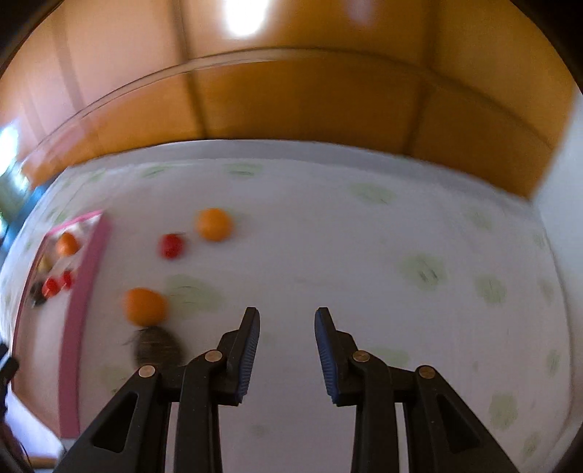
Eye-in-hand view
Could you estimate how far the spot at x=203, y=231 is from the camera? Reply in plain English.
It's roughly 21.7 cm from the lens.

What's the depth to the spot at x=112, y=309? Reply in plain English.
It's roughly 18.5 cm from the lens.

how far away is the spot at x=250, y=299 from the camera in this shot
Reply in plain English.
19.5 cm.

